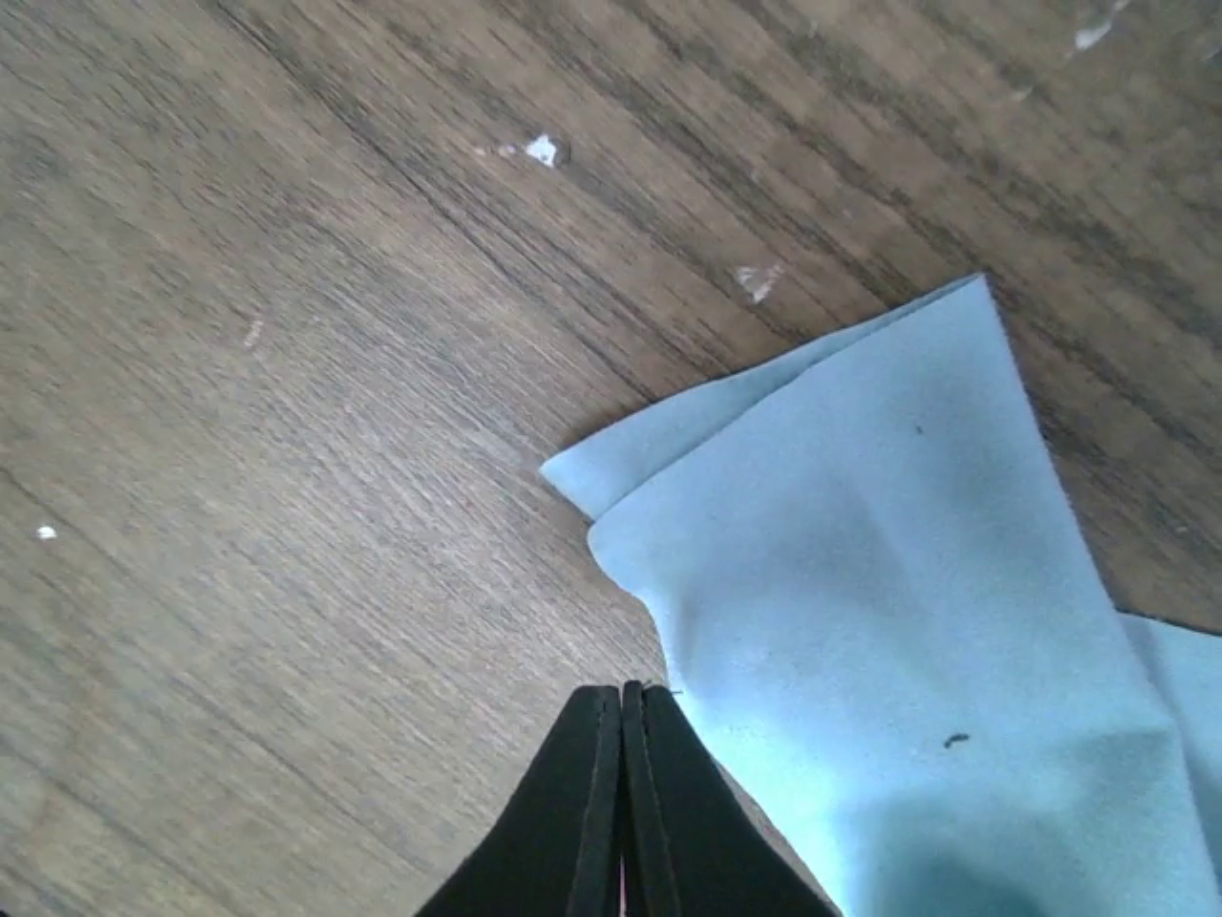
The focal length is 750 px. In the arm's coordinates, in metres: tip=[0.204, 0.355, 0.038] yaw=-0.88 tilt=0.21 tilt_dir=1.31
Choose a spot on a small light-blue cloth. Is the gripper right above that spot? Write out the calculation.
Small light-blue cloth: pixel (837, 524)
Where the gripper would land: (639, 633)
Gap right in the image ~ 0.029 m
Gap up in the image ~ 0.020 m
Image right, in the arm's axes = (cos(yaw), sin(yaw)) = (cos(-0.88), sin(-0.88)) = (0.637, -0.771)
Image up, in the arm's axes = (-sin(yaw), cos(yaw)) = (0.771, 0.637)
Move = gap right * image right + gap up * image up = 0.029 * (0.637, -0.771) + 0.020 * (0.771, 0.637) = (0.034, -0.010) m
Target = tip + move = (0.204, 0.355) + (0.034, -0.010) = (0.238, 0.345) m
Distance to move = sqrt(0.034**2 + (-0.010)**2) = 0.035 m
Lined up (within 0.02 m)? 0.035 >= 0.02, so no
